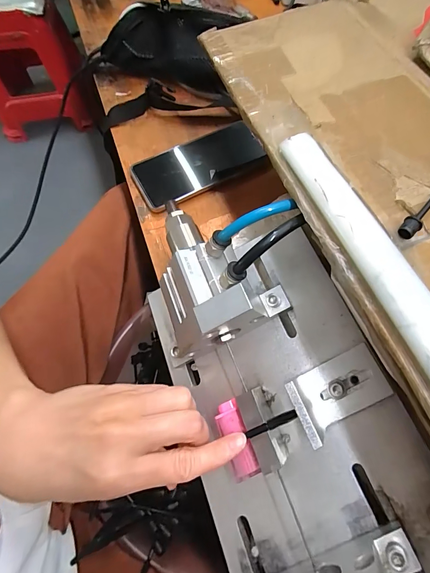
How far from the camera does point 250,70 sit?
0.266 m

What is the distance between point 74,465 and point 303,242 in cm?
21.5

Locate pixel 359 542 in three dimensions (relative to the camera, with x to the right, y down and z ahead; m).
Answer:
(0.094, 0.159, 0.231)

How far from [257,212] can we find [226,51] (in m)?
0.180

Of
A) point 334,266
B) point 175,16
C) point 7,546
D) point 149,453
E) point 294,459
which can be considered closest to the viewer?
point 334,266

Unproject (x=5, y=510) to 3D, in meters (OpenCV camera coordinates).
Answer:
(-0.169, 0.178, 0.324)

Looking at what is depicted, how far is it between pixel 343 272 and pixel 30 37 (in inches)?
58.59

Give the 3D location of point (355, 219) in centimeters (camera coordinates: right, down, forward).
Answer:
(8.5, -4.1, 18.5)

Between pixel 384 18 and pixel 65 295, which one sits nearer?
pixel 384 18

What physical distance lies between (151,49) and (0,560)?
0.562 m

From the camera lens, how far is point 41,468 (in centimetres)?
21.1

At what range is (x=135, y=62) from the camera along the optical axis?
44.4cm

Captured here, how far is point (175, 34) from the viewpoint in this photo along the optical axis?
16.12 inches

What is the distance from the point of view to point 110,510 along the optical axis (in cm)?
43.8

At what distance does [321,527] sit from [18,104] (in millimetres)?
1662

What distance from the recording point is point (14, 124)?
55.05 inches

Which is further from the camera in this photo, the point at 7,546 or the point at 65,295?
the point at 65,295

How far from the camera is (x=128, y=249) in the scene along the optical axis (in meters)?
0.471

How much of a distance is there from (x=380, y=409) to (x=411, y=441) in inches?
1.01

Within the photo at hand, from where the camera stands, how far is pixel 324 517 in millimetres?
242

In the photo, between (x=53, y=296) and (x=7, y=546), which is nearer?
(x=7, y=546)

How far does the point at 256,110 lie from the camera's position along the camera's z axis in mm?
249

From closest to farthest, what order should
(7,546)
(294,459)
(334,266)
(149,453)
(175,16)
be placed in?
(334,266), (149,453), (294,459), (7,546), (175,16)
